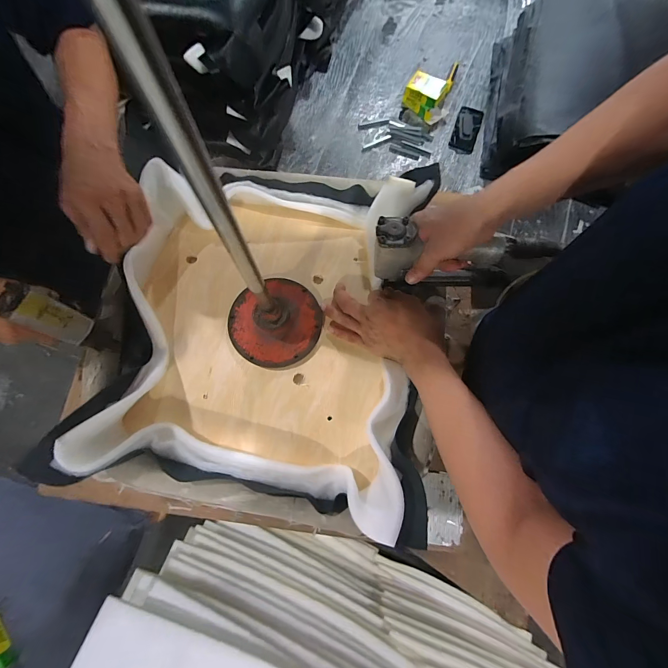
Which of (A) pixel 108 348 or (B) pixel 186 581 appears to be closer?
(A) pixel 108 348

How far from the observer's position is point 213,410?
483 millimetres

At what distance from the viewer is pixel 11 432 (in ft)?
5.140

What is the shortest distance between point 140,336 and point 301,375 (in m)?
0.254

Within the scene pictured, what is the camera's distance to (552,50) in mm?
892

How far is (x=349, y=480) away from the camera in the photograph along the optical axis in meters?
0.445

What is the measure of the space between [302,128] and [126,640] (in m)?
1.285

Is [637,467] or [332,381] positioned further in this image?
[332,381]

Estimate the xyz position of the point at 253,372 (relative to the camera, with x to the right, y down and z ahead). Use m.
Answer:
(-0.126, 0.060, 0.498)

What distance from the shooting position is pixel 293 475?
17.30 inches

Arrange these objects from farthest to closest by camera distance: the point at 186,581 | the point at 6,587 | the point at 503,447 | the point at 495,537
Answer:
the point at 6,587 > the point at 186,581 > the point at 503,447 > the point at 495,537

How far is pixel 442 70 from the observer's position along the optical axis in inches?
43.91

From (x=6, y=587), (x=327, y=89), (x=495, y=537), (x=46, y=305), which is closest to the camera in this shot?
(x=495, y=537)

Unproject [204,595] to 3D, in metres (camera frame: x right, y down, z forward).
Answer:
(-0.253, 0.509, 0.629)

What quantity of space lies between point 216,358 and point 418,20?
143.2 cm

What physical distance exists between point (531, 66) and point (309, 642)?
1.509 m

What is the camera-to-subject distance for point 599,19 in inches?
34.96

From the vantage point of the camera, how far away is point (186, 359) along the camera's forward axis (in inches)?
19.66

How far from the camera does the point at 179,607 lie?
1.864 ft

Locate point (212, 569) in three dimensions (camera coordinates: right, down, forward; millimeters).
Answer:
(-270, 523, 718)

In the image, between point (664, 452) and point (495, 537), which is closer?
point (664, 452)

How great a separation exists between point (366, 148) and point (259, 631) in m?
1.235

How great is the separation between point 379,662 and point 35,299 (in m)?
0.885
